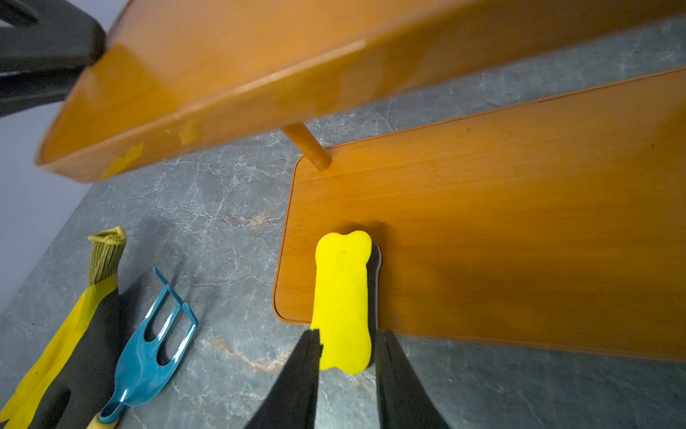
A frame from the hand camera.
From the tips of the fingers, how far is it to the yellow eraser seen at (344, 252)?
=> 6.0cm
